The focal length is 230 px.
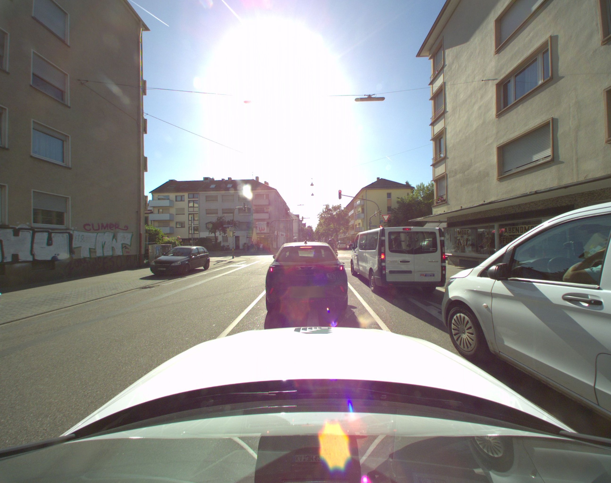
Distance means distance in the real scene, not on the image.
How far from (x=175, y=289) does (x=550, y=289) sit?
9214mm

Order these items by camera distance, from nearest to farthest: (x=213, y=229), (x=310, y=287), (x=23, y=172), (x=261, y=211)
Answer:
(x=310, y=287), (x=23, y=172), (x=213, y=229), (x=261, y=211)

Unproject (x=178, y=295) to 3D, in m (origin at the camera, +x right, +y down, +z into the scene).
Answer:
(-4.03, 1.67, 7.00)

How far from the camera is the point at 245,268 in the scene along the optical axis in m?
13.8

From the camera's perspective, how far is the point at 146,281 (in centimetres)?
979

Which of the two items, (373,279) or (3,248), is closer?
(373,279)

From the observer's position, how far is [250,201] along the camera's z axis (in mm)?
47357

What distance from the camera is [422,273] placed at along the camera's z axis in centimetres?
627

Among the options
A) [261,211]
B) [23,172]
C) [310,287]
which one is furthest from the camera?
[261,211]

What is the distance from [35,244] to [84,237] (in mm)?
2047

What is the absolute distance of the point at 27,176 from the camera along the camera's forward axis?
346 inches

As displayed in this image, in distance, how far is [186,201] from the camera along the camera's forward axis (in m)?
47.7

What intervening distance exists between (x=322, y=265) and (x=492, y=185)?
33.9 ft

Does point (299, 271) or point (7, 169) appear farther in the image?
point (7, 169)

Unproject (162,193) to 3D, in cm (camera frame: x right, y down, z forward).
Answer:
(-3081, -964, 4766)

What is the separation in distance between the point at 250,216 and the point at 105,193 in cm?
3534

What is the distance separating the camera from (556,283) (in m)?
1.95

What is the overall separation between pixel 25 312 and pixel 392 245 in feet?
30.6

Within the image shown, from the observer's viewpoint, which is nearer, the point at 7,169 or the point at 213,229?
the point at 7,169

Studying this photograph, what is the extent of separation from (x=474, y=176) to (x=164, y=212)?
174 ft

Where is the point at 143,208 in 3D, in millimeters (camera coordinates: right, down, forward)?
(-10781, -2001, 14836)

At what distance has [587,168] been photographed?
6788 millimetres

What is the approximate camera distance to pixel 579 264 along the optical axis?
1852 millimetres
